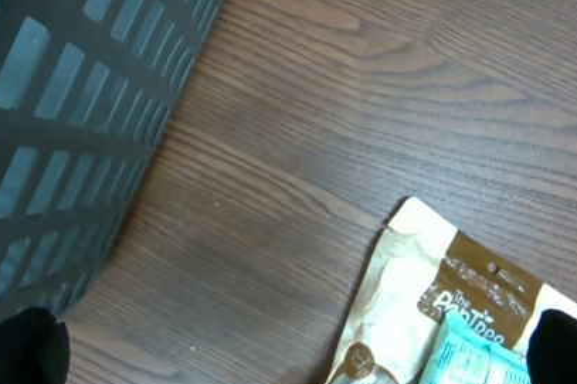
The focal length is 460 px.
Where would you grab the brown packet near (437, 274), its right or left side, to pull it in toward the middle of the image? left
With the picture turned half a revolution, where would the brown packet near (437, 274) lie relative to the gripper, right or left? left
